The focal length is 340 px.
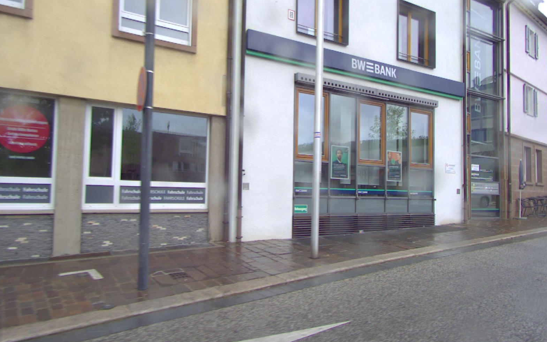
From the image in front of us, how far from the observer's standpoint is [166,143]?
12.4 metres

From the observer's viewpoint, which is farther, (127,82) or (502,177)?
(502,177)

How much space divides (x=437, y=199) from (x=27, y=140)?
11189 millimetres

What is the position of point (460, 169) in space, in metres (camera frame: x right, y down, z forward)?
(6.24, -0.06, 11.84)

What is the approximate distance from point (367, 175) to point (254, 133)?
411 cm

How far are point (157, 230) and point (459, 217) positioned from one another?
9803 millimetres

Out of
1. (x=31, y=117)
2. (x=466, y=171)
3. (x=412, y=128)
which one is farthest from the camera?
(x=466, y=171)

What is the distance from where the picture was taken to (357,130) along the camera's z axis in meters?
9.70

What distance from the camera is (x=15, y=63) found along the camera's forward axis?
5939 millimetres

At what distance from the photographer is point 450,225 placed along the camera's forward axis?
10.6 meters

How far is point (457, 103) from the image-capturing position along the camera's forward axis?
468 inches

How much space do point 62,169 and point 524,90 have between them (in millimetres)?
19086

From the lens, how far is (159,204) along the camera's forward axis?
290 inches

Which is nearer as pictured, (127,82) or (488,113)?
(127,82)

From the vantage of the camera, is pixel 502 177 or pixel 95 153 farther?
pixel 502 177

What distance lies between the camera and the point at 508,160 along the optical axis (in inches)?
575

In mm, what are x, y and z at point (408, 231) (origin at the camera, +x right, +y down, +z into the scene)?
(3603, 1550, 9398)

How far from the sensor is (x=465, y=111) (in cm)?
1327

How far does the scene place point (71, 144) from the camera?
6.38 metres

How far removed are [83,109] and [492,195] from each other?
14.9 metres

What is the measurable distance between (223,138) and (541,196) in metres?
16.7

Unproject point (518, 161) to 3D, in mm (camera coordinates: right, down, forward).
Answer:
(10481, -381, 15293)

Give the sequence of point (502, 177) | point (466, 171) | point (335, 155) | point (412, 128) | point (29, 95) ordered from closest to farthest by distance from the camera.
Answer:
point (29, 95) → point (335, 155) → point (412, 128) → point (466, 171) → point (502, 177)
